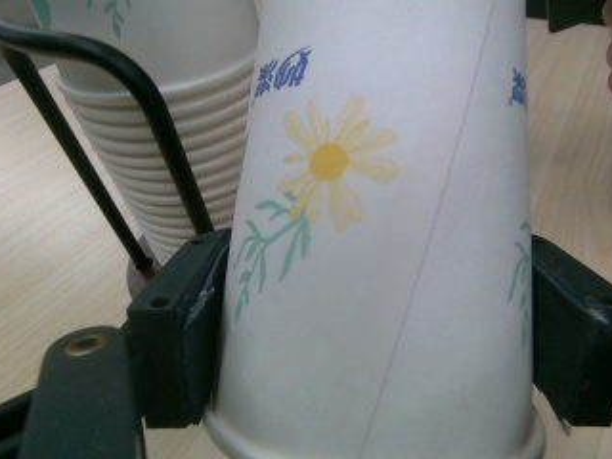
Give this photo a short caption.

Gripper holding a floral paper cup

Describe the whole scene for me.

A black gripper holds an upside-down white paper cup printed with a yellow flower, green leaves and blue marks. Behind it on the left, a stack of similar cups stands by a black wire frame. The surface below looks like light wood.

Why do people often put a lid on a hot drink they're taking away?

It helps prevent spills and keeps the drink warm for longer.

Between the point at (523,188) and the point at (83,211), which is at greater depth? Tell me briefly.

The point at (83,211) is the more distant one.

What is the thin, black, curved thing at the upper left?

A wire frame or holder

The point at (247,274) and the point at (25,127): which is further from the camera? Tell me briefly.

That's the point at (25,127).

